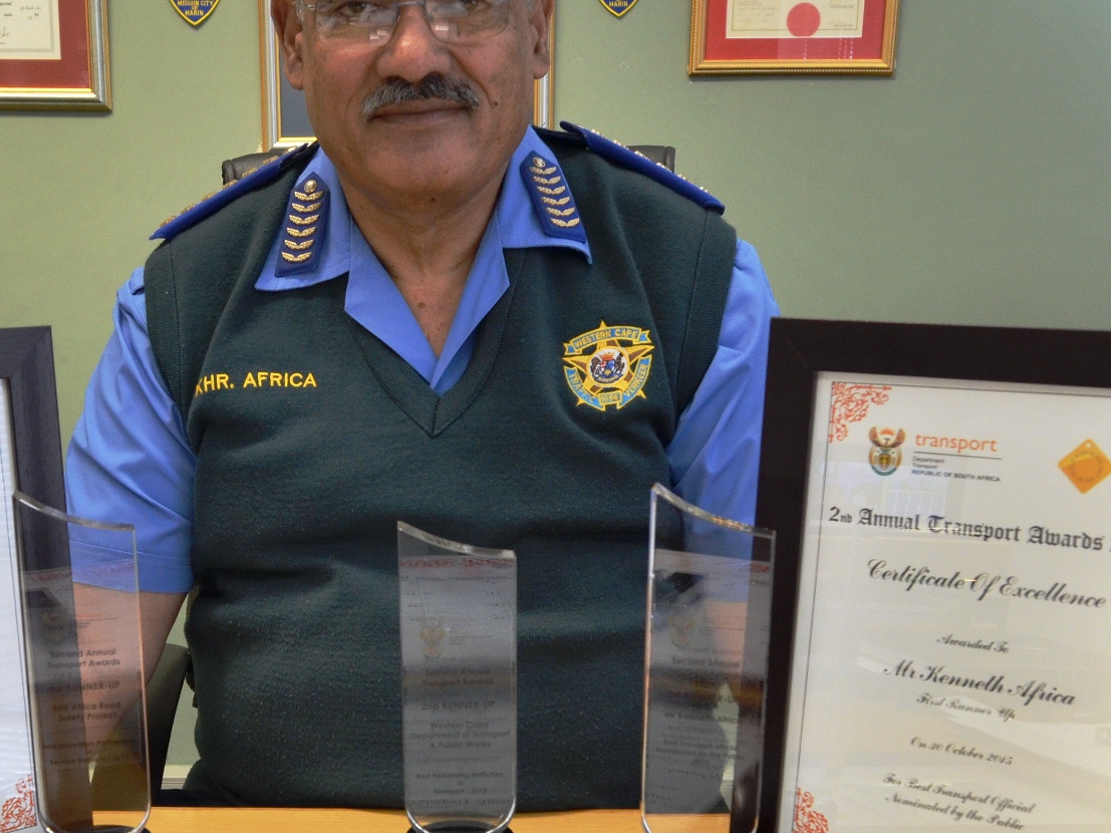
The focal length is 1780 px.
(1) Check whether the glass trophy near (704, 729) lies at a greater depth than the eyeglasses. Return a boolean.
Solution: false
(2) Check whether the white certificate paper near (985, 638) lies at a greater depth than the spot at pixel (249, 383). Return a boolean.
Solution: false
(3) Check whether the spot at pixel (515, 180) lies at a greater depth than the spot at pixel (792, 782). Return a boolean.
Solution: true
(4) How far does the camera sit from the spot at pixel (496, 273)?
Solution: 4.7ft
